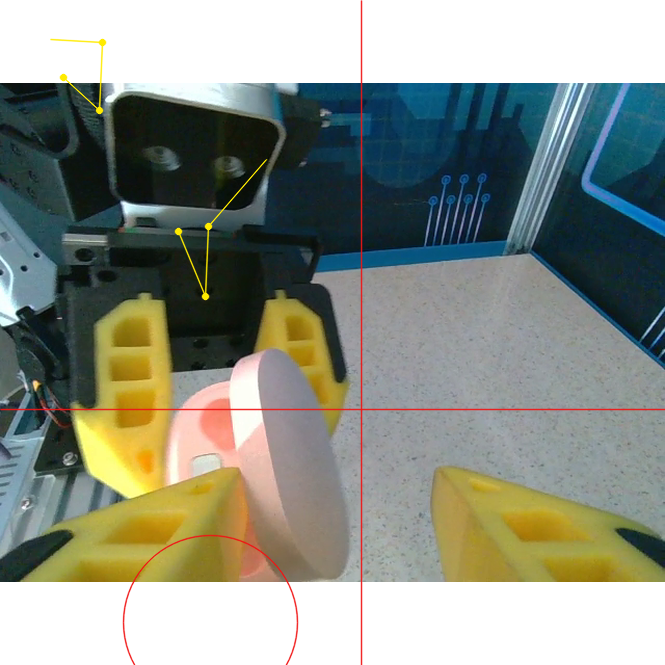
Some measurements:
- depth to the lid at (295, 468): 93 mm
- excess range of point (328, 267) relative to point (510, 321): 125 mm
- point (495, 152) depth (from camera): 743 mm
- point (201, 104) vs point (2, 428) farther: point (2, 428)
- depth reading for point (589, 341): 613 mm
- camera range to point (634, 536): 60 mm
